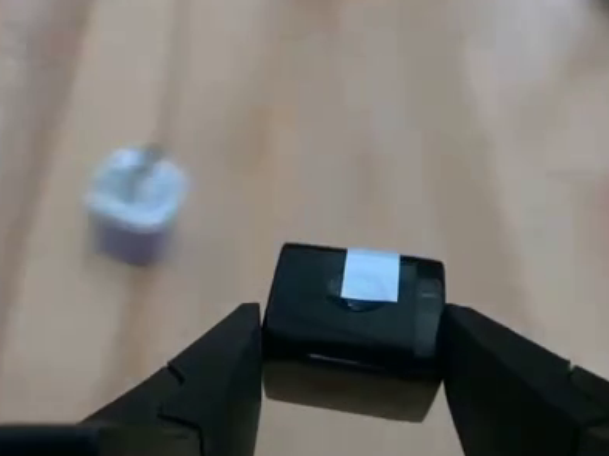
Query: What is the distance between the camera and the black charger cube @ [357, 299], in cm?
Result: 9.9 cm
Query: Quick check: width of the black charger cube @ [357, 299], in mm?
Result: 33 mm
